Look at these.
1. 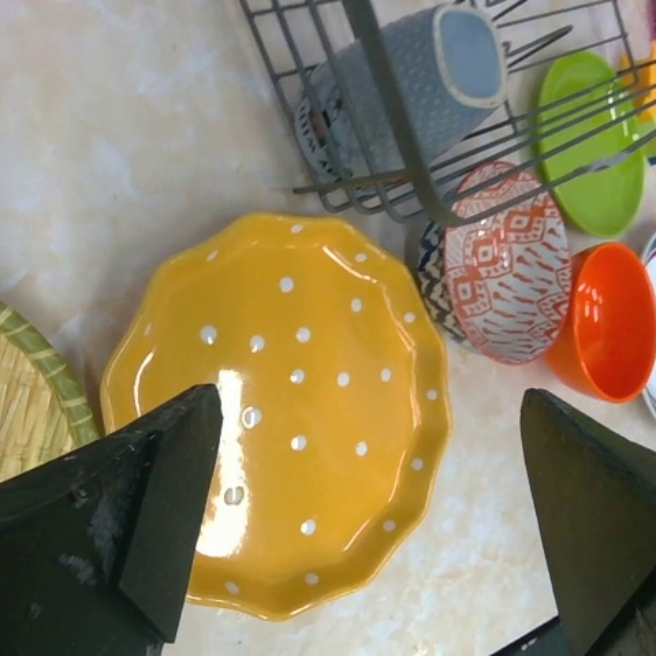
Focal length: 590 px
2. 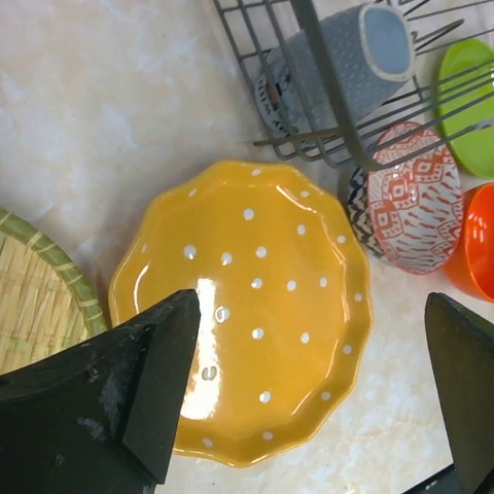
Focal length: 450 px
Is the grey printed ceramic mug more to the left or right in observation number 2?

right

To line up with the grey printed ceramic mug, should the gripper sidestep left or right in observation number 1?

right

